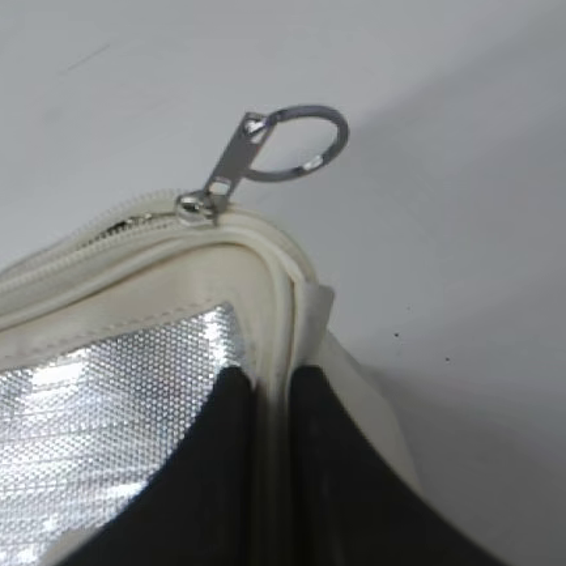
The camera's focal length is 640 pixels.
The gap between the jaw tips and the slider is about 188 mm.
